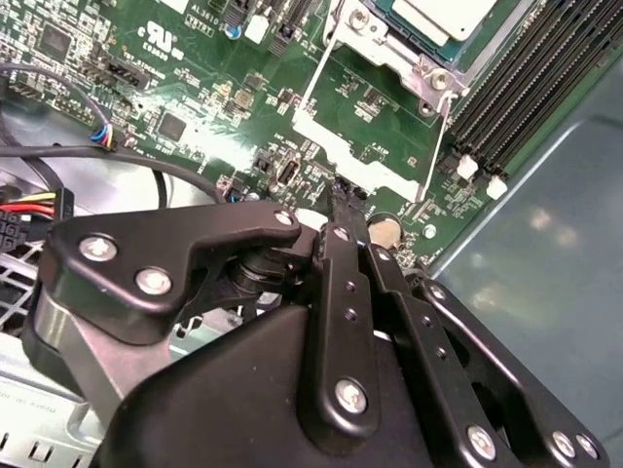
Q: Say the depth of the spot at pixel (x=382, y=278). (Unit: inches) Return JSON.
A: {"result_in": 4.5}
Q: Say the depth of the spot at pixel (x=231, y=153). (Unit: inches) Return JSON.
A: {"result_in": 7.6}
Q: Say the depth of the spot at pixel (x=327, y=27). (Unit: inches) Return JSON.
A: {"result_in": 6.6}
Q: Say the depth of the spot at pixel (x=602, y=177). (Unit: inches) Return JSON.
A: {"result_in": 6.3}
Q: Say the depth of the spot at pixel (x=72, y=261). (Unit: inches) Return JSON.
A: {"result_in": 2.5}
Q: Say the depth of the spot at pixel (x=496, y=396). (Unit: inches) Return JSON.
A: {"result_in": 3.9}
